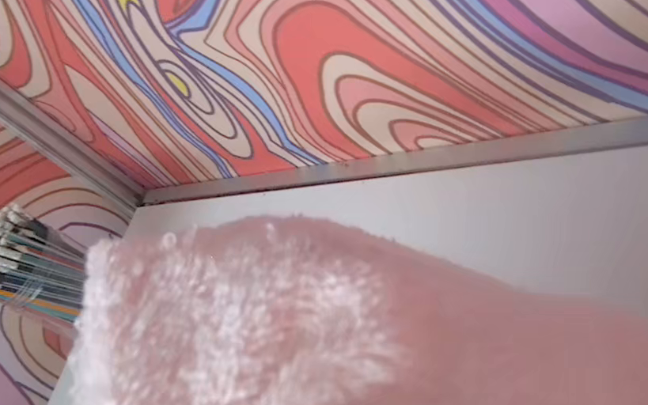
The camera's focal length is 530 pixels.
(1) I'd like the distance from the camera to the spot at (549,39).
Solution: About 36.8 cm
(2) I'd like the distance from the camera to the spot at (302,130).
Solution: About 53.1 cm
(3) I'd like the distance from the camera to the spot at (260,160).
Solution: About 60.4 cm
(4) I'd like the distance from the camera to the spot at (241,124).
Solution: About 55.9 cm
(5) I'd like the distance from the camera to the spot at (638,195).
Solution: About 35.3 cm
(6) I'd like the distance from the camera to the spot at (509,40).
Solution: About 37.9 cm
